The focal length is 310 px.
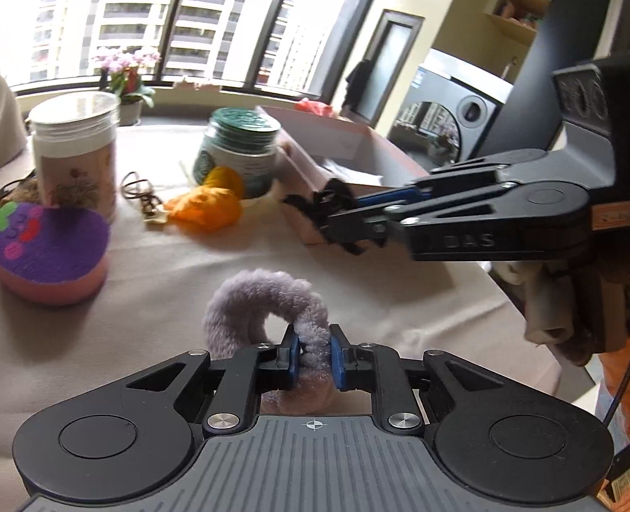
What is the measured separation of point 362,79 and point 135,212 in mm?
2250

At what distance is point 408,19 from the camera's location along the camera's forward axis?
5.164 ft

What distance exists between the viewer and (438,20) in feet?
4.554

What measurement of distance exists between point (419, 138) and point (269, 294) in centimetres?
177.5

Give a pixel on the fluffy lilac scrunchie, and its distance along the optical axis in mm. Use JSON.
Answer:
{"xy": [263, 307], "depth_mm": 141}

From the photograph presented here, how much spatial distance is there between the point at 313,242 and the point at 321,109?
2.233 metres

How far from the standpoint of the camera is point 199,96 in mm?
1806

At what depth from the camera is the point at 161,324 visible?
7.13 inches

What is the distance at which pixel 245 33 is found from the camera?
172.3cm

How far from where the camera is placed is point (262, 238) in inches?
10.88

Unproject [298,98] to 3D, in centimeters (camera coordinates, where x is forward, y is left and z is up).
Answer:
(224.8, 13.1, 126.2)

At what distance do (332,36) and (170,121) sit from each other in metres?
1.430

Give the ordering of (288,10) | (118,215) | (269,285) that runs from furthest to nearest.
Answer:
(288,10)
(118,215)
(269,285)

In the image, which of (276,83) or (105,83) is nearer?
(105,83)

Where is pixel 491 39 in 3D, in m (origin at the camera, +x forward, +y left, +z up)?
(1.536, -1.284, 1.573)

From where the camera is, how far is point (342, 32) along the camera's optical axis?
6.529 ft

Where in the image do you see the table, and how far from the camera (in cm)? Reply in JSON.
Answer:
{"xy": [147, 298], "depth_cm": 19.0}

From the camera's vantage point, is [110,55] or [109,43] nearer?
[110,55]

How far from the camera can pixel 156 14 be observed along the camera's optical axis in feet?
4.358
